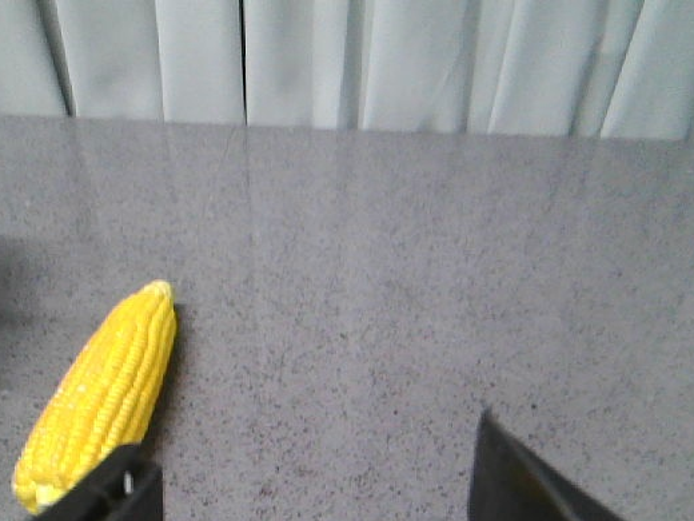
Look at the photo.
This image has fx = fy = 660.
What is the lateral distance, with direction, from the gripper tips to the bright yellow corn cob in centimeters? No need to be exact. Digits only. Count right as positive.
-10

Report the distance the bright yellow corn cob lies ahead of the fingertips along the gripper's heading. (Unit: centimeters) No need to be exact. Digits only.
19

